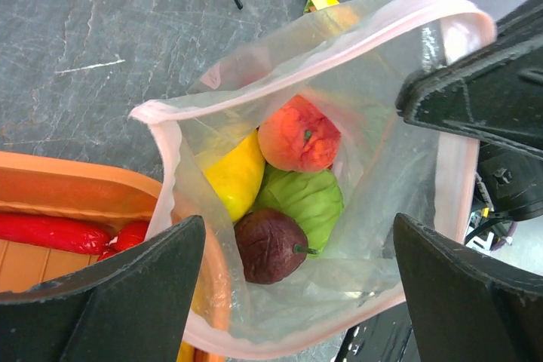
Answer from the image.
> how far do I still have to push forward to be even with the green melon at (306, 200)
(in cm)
6.7
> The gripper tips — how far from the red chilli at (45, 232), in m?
0.231
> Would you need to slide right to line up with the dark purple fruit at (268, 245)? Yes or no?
no
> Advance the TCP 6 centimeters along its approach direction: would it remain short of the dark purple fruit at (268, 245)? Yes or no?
no
